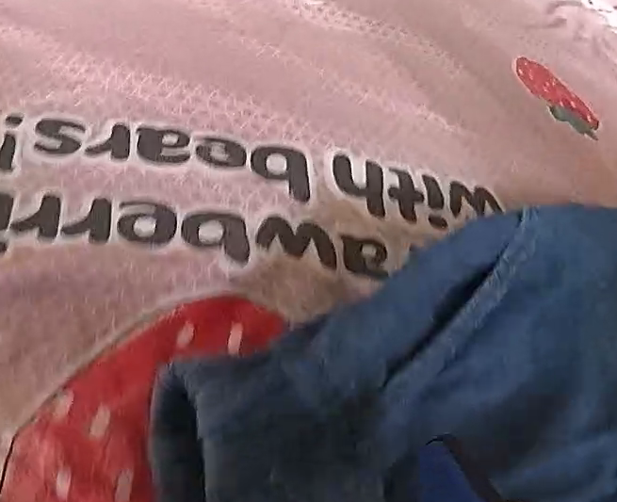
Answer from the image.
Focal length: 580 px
From where this photo was taken, how far away is the surface at (107,11)?
1) 22.3 centimeters 2) 10.5 centimeters
Answer: 1
What distance separates the surface at (592,450) from the camera?
1) 31.9 centimeters 2) 14.8 centimeters
Answer: 2
which one is more distant the surface at (492,240) or the surface at (360,28)
1) the surface at (492,240) 2) the surface at (360,28)
Answer: 2
